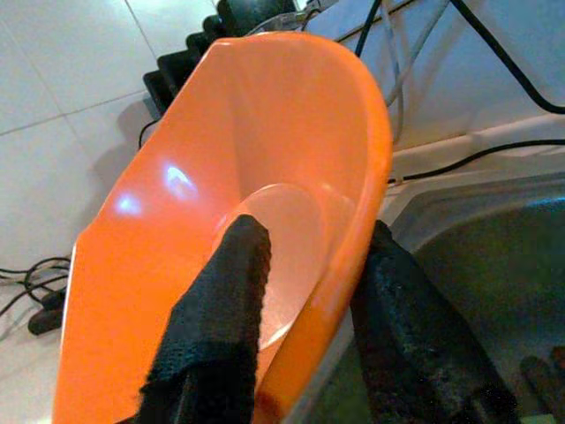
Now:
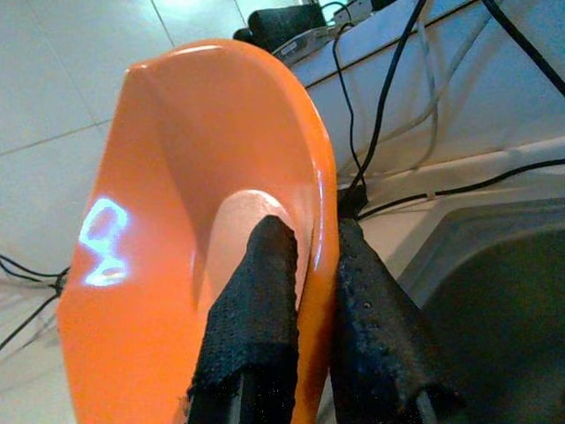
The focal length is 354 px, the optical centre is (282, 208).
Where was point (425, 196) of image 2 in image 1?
[394, 181]
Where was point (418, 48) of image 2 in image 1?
[382, 34]
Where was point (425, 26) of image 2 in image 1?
[389, 13]
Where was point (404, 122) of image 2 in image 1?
hidden
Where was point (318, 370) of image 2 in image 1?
on the gripper
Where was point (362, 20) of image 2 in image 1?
[329, 6]
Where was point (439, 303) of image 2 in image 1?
hidden
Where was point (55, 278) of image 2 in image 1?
[24, 275]
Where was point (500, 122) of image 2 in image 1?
[462, 107]
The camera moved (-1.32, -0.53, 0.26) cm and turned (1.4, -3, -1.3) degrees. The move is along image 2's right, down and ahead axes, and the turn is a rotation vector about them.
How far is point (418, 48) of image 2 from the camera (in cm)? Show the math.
Same point in image 1: (382, 34)
Lens distortion: small
Corrected for the turn = (382, 34) rotated by (-1.4, 3, 1.3) degrees = (405, 44)
Shift in x = 405 − 418 = -13 px
Pixels from centre = 405 − 282 = 123 px
Depth = (focal length × move right − pixels from centre × move ahead) ÷ shift = (354 × (-1.32) − 123 × 0.26) ÷ (-13) = (-467.28 − 31.98) ÷ (-13) = -499.26 ÷ (-13) = 38.4 cm
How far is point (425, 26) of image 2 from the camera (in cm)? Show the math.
Same point in image 1: (389, 13)
Lens distortion: small
Corrected for the turn = (389, 13) rotated by (-1.4, 3, 1.3) degrees = (412, 24)
Shift in x = 412 − 425 = -13 px
Pixels from centre = 412 − 282 = 130 px
Depth = (focal length × move right − pixels from centre × move ahead) ÷ shift = (354 × (-1.32) − 130 × 0.26) ÷ (-13) = (-467.28 − 33.8) ÷ (-13) = -501.08 ÷ (-13) = 38.5 cm
